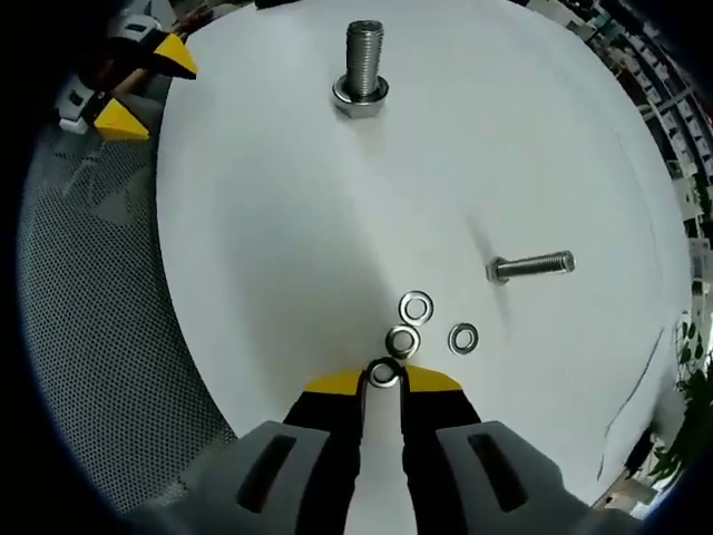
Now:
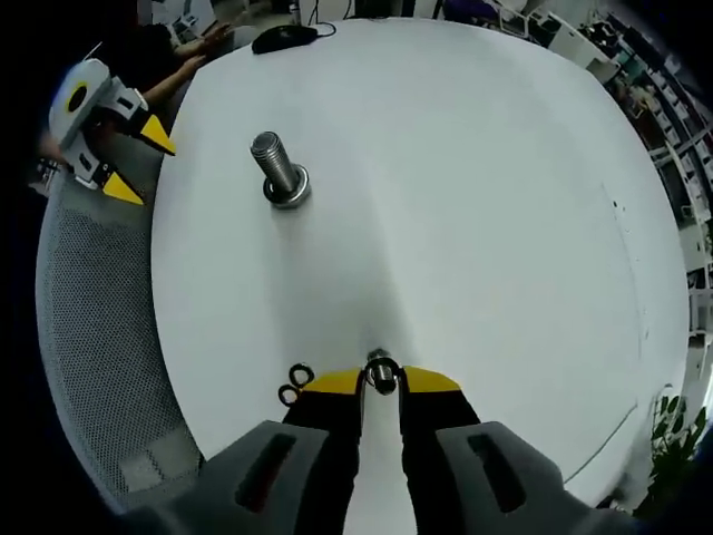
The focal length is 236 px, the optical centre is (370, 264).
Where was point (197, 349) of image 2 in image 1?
[246, 313]
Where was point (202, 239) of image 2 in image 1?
[238, 164]
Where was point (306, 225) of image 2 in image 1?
[387, 130]
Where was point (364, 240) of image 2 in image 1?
[453, 143]
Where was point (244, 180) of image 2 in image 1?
[290, 97]
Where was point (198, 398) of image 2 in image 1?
[254, 390]
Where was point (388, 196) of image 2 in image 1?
[460, 108]
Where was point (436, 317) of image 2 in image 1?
[532, 216]
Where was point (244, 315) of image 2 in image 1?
[322, 242]
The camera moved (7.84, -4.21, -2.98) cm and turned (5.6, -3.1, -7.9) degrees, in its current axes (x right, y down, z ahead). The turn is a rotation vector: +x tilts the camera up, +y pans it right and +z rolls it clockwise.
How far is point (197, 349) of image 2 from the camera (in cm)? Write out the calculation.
In image 1: (246, 313)
Lens distortion: too large to triangulate
Depth ≈ 15.1 cm
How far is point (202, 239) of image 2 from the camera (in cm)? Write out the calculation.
In image 1: (238, 164)
Lens distortion: too large to triangulate
Depth ≈ 17.0 cm
